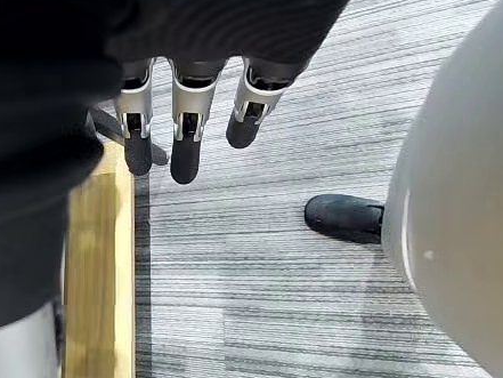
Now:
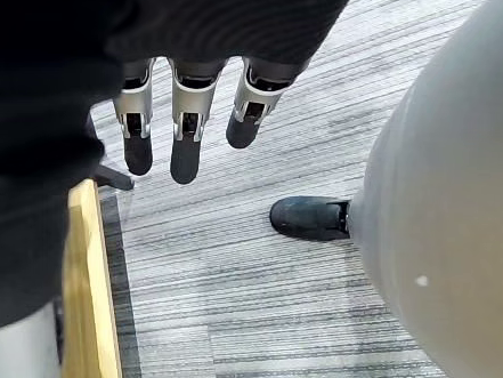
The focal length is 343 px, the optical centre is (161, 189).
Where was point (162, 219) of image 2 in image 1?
[192, 199]
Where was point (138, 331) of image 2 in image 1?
[154, 304]
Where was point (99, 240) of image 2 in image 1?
[129, 210]
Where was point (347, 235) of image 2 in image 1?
[380, 240]
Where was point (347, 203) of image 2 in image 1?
[384, 208]
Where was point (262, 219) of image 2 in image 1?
[296, 213]
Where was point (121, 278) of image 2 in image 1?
[144, 250]
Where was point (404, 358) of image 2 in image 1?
[420, 370]
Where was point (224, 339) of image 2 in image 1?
[238, 324]
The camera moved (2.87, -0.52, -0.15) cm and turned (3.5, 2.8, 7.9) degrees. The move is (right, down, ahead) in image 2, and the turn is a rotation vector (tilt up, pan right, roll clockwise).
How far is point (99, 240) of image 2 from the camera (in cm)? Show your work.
Match in image 1: (129, 210)
Lens distortion: small
Without the rotation = (129, 210) rotated by (-3.5, -2.8, -7.9) degrees = (116, 237)
Parallax in x = 116 - 99 = 17 px
Pixels from centre = 116 - 161 = -45 px
Depth = (focal length · move right - pixels from centre · move ahead) / parallax = (343 · 2.87 - (-45) · (-0.15)) / 17 = (984.41 - 6.75) / 17 = 977.66 / 17 = 57.5 cm
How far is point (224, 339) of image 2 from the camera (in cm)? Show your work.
Match in image 1: (238, 324)
Lens distortion: small
Without the rotation = (238, 324) rotated by (-3.5, -2.8, -7.9) degrees = (242, 336)
Parallax in x = 242 - 224 = 18 px
Pixels from centre = 242 - 161 = 81 px
Depth = (focal length · move right - pixels from centre · move ahead) / parallax = (343 · 2.87 - 81 · (-0.15)) / 18 = (984.41 - (-12.15)) / 18 = 996.56 / 18 = 55.4 cm
